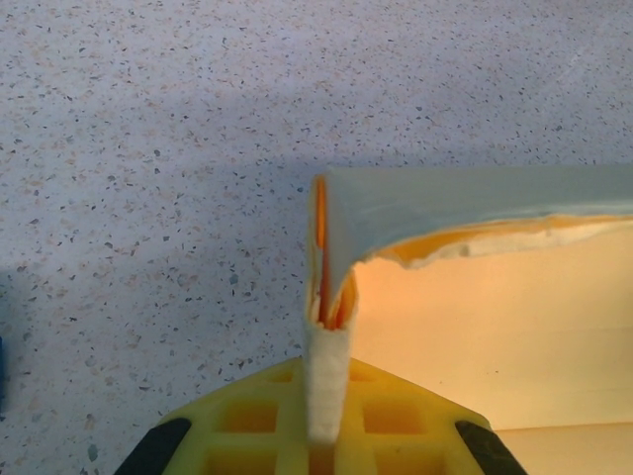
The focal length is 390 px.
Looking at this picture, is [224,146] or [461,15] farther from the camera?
[461,15]

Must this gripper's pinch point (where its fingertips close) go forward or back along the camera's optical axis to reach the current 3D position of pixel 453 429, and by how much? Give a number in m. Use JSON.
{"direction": "back", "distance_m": 0.033}

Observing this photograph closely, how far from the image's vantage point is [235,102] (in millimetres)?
235

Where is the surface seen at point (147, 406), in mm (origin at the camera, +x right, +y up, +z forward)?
(-68, -68, 153)

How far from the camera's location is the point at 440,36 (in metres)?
0.305

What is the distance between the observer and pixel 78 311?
6.48 inches

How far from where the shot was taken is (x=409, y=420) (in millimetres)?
68

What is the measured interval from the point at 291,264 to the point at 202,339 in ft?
0.178

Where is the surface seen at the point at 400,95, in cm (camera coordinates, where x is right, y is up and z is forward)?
(5.8, 9.7, 26.4)

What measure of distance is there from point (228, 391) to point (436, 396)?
0.039 metres

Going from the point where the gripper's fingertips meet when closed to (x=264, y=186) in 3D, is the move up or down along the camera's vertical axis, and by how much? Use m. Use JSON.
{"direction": "up", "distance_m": 0.062}

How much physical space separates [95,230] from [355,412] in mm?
165

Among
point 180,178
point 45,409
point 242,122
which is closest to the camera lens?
point 45,409

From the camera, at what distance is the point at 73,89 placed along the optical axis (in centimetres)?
21.7

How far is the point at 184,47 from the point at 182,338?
0.619ft

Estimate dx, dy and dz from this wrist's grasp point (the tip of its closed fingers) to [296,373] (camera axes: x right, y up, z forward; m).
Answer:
(-0.006, 0.006, -0.012)

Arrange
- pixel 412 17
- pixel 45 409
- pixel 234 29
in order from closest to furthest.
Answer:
pixel 45 409, pixel 234 29, pixel 412 17

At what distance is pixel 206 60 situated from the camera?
24.6 cm

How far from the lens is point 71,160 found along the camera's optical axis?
197 millimetres

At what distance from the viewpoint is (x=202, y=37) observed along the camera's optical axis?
25.6 centimetres

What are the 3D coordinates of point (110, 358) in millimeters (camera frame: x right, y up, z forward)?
(-85, -50, 158)

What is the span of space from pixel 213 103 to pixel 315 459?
0.707 feet

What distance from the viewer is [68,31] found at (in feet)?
0.778

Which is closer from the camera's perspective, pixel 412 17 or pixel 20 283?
pixel 20 283

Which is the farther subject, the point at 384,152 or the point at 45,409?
the point at 384,152

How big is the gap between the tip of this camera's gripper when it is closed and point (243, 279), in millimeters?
99

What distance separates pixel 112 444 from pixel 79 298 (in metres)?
0.062
